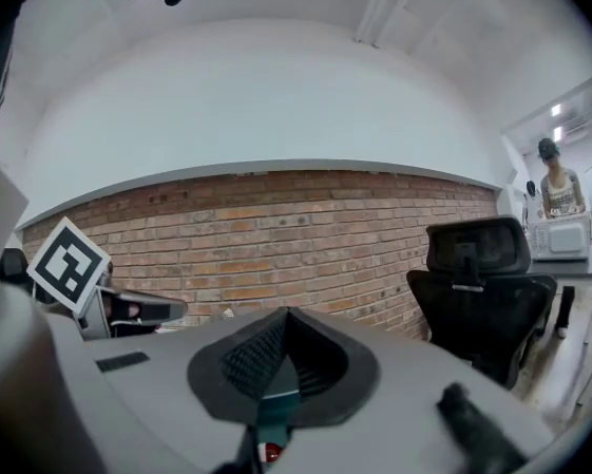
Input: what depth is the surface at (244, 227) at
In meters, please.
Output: 0.679 m
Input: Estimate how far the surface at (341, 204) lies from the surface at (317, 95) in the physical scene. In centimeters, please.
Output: 59.2 cm
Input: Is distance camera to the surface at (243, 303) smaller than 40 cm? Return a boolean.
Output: False
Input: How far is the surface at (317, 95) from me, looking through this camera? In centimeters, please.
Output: 65.5 cm
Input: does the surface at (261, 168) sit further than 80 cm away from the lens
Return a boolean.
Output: False
